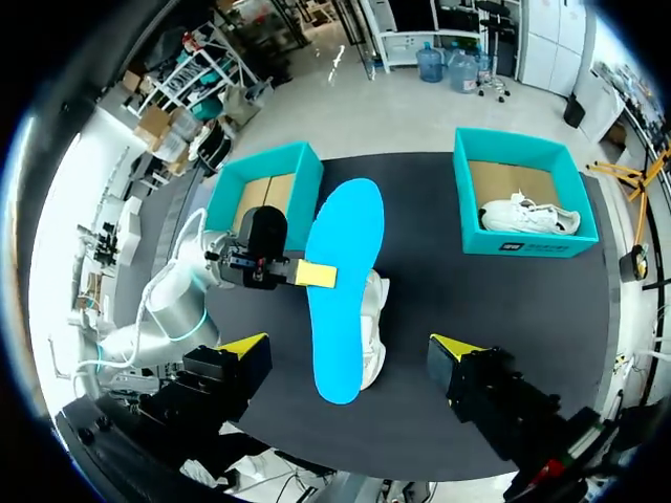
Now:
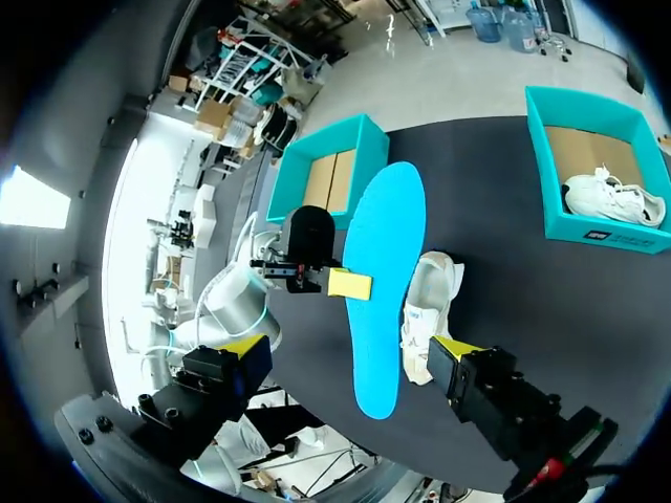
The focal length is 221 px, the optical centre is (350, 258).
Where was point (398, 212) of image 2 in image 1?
[351, 221]
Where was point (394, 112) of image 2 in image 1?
[328, 142]
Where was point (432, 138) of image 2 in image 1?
[363, 169]
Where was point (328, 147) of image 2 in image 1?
[264, 169]
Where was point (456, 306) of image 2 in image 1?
[383, 316]
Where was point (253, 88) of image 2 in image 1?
[195, 101]
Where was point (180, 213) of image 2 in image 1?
[104, 225]
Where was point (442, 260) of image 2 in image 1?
[372, 274]
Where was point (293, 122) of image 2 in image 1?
[228, 141]
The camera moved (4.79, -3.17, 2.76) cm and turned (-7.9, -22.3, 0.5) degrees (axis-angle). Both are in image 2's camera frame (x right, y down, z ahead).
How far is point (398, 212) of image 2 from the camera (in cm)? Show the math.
Same point in image 1: (351, 221)
Lens distortion: small
With the camera's turn undone = (351, 221) rotated by (7.9, 22.3, -0.5) degrees = (443, 183)
Shift in x = 443 - 398 = 45 px
Pixels from centre = 443 - 350 = 93 px
Depth = (focal length * move right - pixels from centre * move ahead) / shift = (221 * 4.79 - 93 * 2.76) / 45 = (1058.59 - 256.68) / 45 = 801.91 / 45 = 17.8 cm
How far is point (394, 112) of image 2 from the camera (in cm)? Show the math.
Same point in image 1: (328, 142)
Lens distortion: too large to triangulate
Depth by eye: about 157.8 cm
